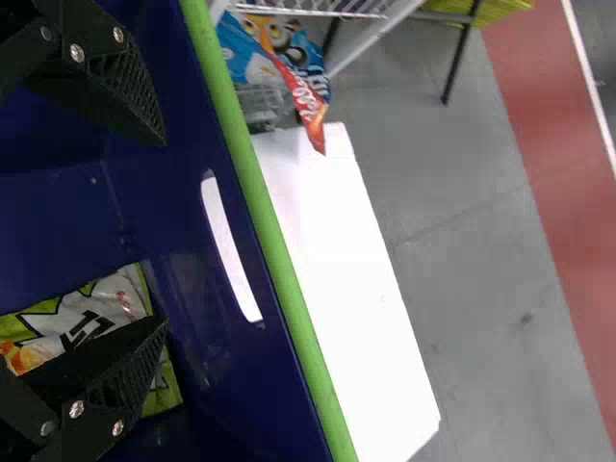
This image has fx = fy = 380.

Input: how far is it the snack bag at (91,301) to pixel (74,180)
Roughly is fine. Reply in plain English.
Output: The real-world distance between the snack bag at (91,301) and pixel (74,180) is approximately 15 cm.
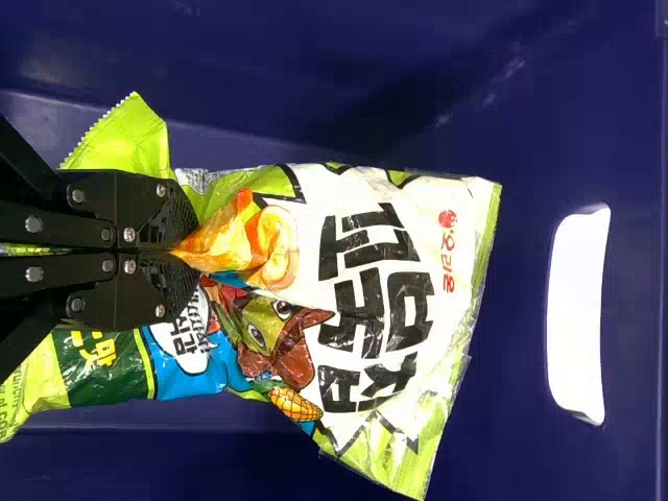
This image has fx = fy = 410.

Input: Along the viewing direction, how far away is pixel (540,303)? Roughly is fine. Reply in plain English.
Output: From the lens, pixel (540,303) is about 22 cm away.
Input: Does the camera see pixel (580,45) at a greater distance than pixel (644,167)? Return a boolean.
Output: True
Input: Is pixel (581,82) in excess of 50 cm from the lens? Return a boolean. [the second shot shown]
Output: False
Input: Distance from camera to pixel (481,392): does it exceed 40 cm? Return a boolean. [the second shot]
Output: False
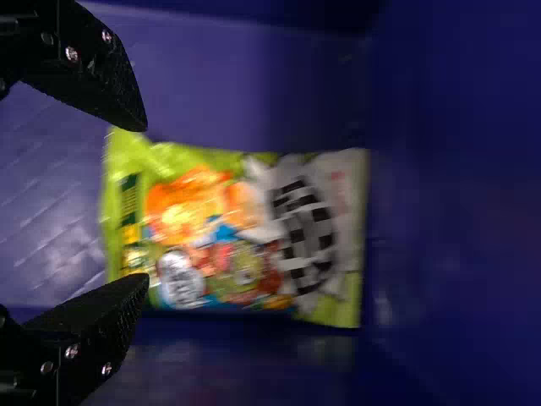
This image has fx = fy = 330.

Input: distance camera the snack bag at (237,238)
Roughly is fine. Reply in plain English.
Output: The image puts the snack bag at (237,238) at a depth of 29 cm.
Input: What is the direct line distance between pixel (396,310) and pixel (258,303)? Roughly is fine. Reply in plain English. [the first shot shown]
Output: Pixel (258,303) lies at a distance from pixel (396,310) of about 49 cm.
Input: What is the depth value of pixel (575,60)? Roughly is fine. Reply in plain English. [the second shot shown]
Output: From the lens, pixel (575,60) is about 22 cm away.
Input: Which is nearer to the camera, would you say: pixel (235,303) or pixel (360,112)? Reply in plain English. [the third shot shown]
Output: Measured from the camera, the closer of pixel (235,303) and pixel (360,112) is pixel (235,303).
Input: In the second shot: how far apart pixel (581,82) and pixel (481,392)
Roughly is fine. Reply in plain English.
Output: A straight line from pixel (581,82) to pixel (481,392) would be 18 cm long.
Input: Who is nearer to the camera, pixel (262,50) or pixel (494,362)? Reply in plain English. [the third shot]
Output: Pixel (262,50) and pixel (494,362) differ in depth, and the closer of them is pixel (494,362).
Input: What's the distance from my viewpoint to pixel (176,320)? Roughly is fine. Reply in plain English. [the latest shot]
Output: In camera coordinates, pixel (176,320) has a depth of 30 cm.
